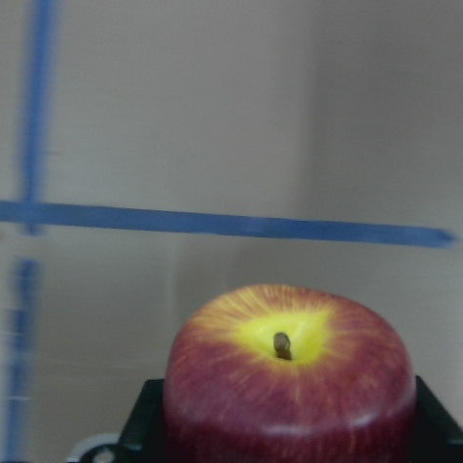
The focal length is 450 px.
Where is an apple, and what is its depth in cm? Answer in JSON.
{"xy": [285, 373], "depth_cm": 13.0}
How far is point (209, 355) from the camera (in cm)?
13.5
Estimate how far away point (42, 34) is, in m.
0.194
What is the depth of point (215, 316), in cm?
15.2
